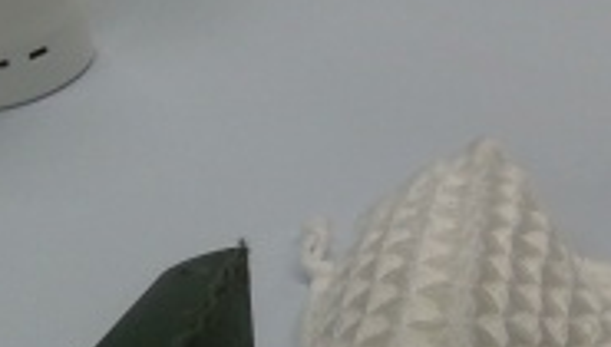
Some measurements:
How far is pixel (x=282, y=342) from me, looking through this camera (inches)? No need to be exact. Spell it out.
eight inches

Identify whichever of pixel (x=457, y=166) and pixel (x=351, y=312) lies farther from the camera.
pixel (x=457, y=166)

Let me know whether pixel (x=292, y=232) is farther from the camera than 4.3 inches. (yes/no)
yes

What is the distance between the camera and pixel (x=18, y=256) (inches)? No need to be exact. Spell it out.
ten inches

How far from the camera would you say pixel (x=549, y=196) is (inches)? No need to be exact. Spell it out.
ten inches

